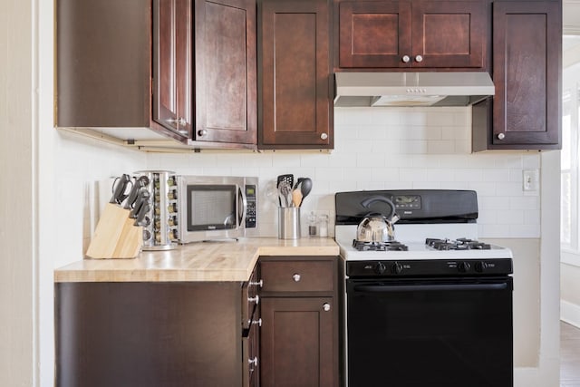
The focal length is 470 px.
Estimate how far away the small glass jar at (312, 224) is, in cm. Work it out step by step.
Opposite edges: (312, 211), (312, 237)
Actual size ~ 15.2 cm
Size in the image = 237 - 211 = 26 px
Distance = focal length * actual size / size in the image = 470 * 15.2 / 26 = 274.8 cm
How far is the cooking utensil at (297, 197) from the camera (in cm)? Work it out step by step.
Opposite edges: (297, 188), (297, 207)
Actual size ~ 10.7 cm
Size in the image = 207 - 188 = 19 px
Distance = focal length * actual size / size in the image = 470 * 10.7 / 19 = 264.7 cm
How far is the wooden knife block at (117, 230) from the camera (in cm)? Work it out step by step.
Opposite edges: (90, 239), (142, 238)
Actual size ~ 21.0 cm
Size in the image = sqrt((142 - 90)**2 + (239 - 238)**2) = 52 px
Distance = focal length * actual size / size in the image = 470 * 21.0 / 52 = 189.8 cm
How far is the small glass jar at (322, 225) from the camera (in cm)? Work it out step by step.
Opposite edges: (323, 213), (322, 237)
Actual size ~ 14.1 cm
Size in the image = sqrt((323 - 322)**2 + (237 - 213)**2) = 24 px
Distance = focal length * actual size / size in the image = 470 * 14.1 / 24 = 276.1 cm
